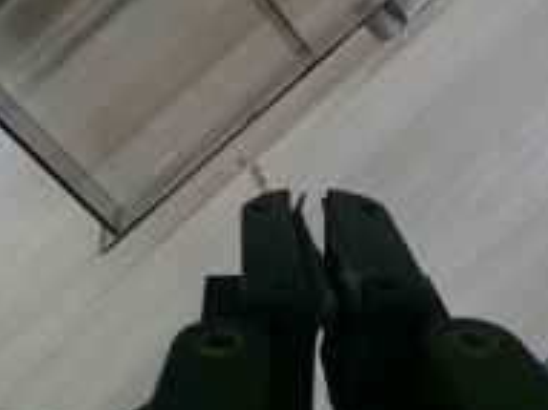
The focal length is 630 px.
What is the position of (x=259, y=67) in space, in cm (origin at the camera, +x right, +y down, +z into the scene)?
(-0.5, -4.7, 21.2)

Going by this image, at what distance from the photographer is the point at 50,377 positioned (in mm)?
218

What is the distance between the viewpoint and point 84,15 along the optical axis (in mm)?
201

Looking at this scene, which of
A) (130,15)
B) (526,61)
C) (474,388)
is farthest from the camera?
(526,61)

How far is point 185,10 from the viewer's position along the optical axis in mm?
205

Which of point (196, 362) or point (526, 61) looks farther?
point (526, 61)

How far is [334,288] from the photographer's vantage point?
3.65 inches

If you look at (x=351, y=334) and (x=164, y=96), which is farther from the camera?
(x=164, y=96)

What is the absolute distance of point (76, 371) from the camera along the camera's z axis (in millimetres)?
219

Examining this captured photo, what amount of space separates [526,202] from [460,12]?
2.91 inches

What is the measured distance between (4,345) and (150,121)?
93 millimetres

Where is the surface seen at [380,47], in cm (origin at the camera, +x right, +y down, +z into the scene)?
(3.7, -5.5, 21.7)

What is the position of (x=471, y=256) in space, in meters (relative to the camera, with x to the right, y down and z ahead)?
(0.074, 0.019, 0.235)

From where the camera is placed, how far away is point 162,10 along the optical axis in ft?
0.669

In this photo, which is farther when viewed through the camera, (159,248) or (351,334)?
(159,248)

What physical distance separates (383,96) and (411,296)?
0.151 metres

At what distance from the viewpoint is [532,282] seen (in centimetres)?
24.0

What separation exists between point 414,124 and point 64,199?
125mm

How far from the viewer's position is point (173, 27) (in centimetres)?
20.5

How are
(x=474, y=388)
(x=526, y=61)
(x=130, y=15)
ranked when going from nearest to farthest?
(x=474, y=388) < (x=130, y=15) < (x=526, y=61)

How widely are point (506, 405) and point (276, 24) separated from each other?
17.1 centimetres

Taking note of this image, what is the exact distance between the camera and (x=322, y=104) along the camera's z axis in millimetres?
217

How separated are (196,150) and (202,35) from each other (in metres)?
0.038
